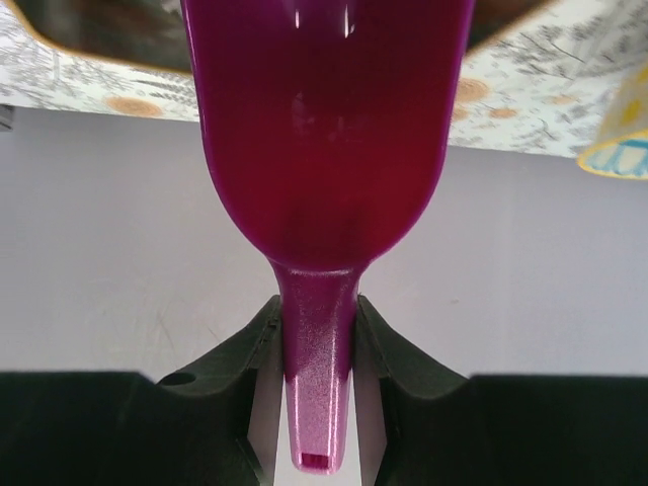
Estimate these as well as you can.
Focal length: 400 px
| closer to viewer the purple scoop at x=324, y=122 vs the point at x=115, y=284 | the purple scoop at x=324, y=122 |
| excess range of the point at x=177, y=234 relative to the point at x=359, y=67 | 30 centimetres |
| the point at x=586, y=234 vs the point at x=170, y=126 closest | the point at x=170, y=126 |
| the point at x=290, y=296 / the purple scoop at x=324, y=122 distance | 5 centimetres |
| lens-to-point at x=290, y=296 distance | 12 centimetres |
| the point at x=322, y=298 depth (from camera) | 11 centimetres |
